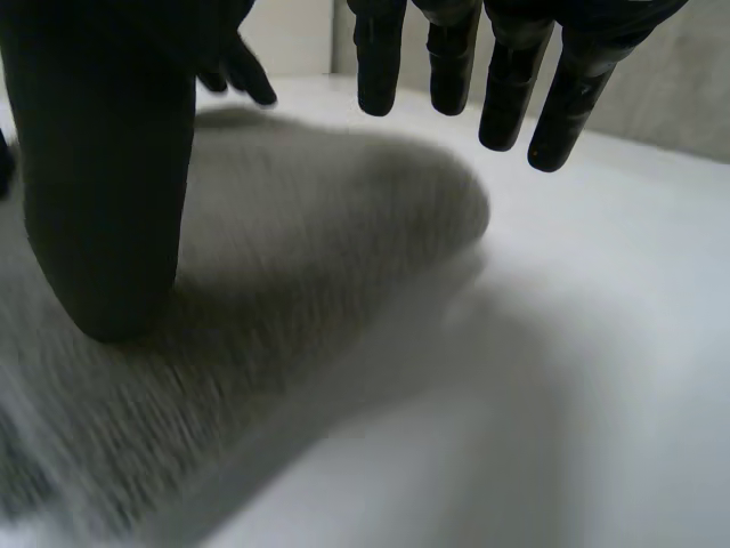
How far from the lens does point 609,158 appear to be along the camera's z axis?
0.505 meters

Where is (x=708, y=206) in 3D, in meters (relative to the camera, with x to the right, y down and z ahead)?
(0.318, -0.059, 0.406)

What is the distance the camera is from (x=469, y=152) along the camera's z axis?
1.684ft

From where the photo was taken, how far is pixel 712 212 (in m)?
0.395

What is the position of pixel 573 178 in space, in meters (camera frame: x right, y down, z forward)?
(0.213, -0.092, 0.448)

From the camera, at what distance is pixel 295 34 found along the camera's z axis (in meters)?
0.808

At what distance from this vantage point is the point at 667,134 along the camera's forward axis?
0.542 metres

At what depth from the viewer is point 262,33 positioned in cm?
76.4

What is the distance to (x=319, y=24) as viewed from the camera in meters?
0.834

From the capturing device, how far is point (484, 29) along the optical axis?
66.1 centimetres

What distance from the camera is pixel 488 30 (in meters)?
0.657

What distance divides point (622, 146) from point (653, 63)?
0.102 m

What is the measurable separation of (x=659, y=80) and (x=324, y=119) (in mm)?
409

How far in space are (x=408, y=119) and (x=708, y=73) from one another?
34.6 cm

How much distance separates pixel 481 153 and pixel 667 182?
187mm

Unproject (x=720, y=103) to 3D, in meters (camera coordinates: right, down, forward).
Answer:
(0.403, -0.187, 0.499)
